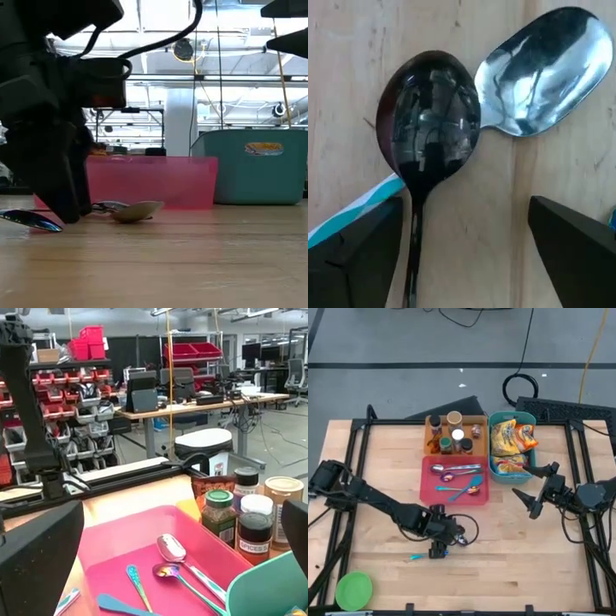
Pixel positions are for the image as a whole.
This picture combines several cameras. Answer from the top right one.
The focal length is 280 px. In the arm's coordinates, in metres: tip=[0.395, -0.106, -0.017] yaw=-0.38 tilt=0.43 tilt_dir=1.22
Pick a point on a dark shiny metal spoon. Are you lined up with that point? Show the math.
Dark shiny metal spoon: pixel (425, 128)
Going straight down, the gripper lands at: (464, 205)
Gap right in the picture ~ -0.014 m
Gap up in the picture ~ 0.025 m
Picture right, in the arm's axes = (cos(yaw), sin(yaw)) = (cos(-0.38), sin(-0.38)) = (0.929, -0.371)
Picture up, in the arm's axes = (-sin(yaw), cos(yaw)) = (0.371, 0.929)
Move = gap right * picture right + gap up * picture up = -0.014 * (0.929, -0.371) + 0.025 * (0.371, 0.929) = (-0.004, 0.028) m
Goal = tip + move = (0.395, -0.106) + (-0.004, 0.028) = (0.391, -0.078) m
Length of the move = sqrt((-0.004)**2 + 0.028**2) = 0.028 m
Lined up (within 0.02 m)? 0.028 >= 0.02, so no
